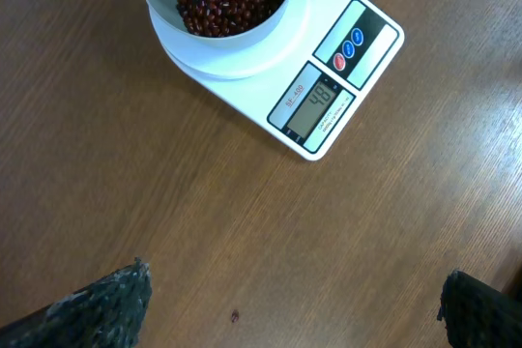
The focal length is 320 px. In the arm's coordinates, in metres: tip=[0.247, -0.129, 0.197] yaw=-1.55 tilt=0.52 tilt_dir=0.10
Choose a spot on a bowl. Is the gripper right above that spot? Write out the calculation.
Bowl: pixel (246, 39)
Spot straight below the gripper: (309, 222)
Gap right in the picture ≈ -0.050 m
Gap up in the picture ≈ 0.148 m
Picture right, in the arm's axes = (cos(yaw), sin(yaw)) = (cos(-1.55), sin(-1.55)) = (0.021, -1.000)
Picture up, in the arm's axes = (-sin(yaw), cos(yaw)) = (1.000, 0.021)
Move = gap right · picture right + gap up · picture up = -0.050 · (0.021, -1.000) + 0.148 · (1.000, 0.021) = (0.147, 0.053) m
Target = tip + move = (0.247, -0.129) + (0.147, 0.053) = (0.394, -0.076) m
Length of the move = √(0.147² + 0.053²) = 0.156 m
Lined up (within 0.02 m)? 0.156 ≥ 0.02, so no
